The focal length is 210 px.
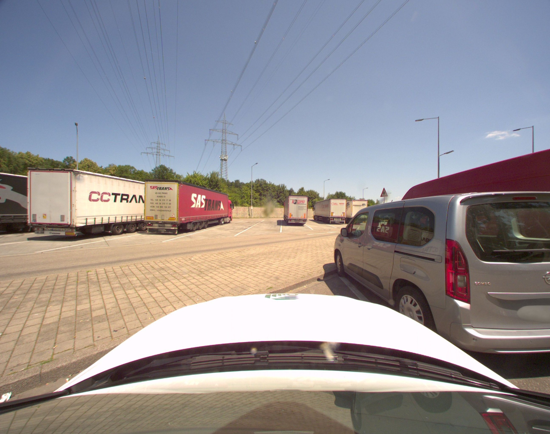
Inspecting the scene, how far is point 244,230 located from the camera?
20.4 metres

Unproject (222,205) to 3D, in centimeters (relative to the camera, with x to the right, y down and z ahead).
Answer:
(-708, -133, 2586)

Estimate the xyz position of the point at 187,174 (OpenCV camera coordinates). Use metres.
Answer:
(-20.00, -8.87, 45.29)

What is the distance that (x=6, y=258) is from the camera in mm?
7587

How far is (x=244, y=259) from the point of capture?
21.3 feet

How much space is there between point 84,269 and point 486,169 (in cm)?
1002

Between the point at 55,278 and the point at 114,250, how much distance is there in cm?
529

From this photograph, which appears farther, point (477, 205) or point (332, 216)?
point (332, 216)

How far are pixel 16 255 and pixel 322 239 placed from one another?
13.5 metres

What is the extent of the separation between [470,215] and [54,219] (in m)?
17.2

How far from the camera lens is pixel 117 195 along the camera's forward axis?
1437cm

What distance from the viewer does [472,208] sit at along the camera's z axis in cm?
211

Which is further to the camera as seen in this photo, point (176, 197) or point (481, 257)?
point (176, 197)

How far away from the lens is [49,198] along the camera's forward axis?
11.5 metres

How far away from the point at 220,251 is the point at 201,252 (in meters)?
0.78

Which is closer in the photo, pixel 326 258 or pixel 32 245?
pixel 326 258

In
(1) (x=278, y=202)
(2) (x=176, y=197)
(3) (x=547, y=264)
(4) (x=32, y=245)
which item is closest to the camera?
(3) (x=547, y=264)

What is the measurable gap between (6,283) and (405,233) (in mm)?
7398

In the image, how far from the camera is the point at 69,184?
36.6ft

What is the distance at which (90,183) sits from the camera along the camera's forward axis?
12.4 m

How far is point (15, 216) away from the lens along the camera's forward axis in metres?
13.8

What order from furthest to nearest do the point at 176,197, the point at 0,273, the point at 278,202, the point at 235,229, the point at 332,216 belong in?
the point at 278,202, the point at 332,216, the point at 235,229, the point at 176,197, the point at 0,273

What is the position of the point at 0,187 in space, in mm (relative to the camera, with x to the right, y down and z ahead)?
(-17729, -1765, 13122)
